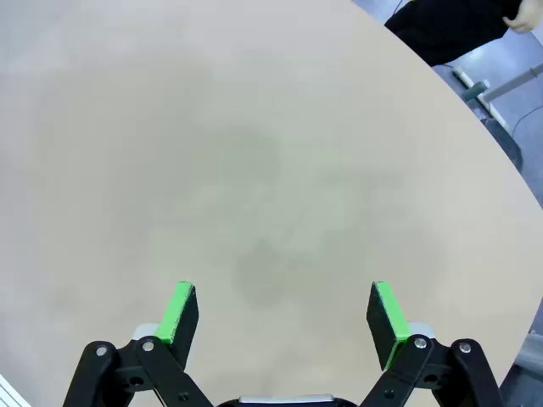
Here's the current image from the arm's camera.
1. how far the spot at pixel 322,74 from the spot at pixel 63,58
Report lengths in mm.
282
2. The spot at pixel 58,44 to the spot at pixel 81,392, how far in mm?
351
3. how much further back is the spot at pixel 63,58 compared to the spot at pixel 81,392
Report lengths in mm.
179
